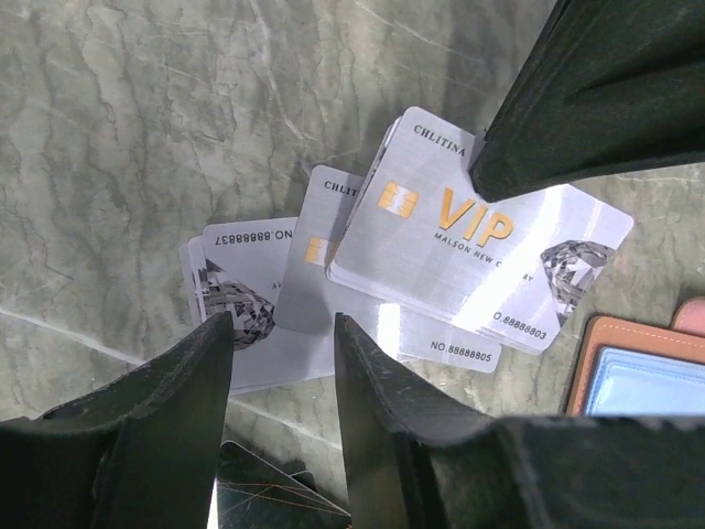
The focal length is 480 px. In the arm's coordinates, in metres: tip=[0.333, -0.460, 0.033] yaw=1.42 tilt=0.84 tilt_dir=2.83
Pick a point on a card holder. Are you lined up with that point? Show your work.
Card holder: pixel (651, 369)
Going straight down, the gripper lands at: (279, 319)
Gap right in the picture: about 0.153 m
Gap up in the picture: about -0.024 m
Picture right, in the arm's axes = (cos(yaw), sin(yaw)) = (cos(1.42), sin(1.42)) = (0.150, 0.989)
Picture up, in the arm's axes = (-sin(yaw), cos(yaw)) = (-0.989, 0.150)
Move = gap right * picture right + gap up * picture up = 0.153 * (0.150, 0.989) + (-0.024) * (-0.989, 0.150) = (0.047, 0.148) m
Target = tip + move = (0.333, -0.460) + (0.047, 0.148) = (0.380, -0.312) m
Distance to move = sqrt(0.047^2 + 0.148^2) = 0.155 m
Lined up (within 0.02 m)? 0.155 >= 0.02, so no
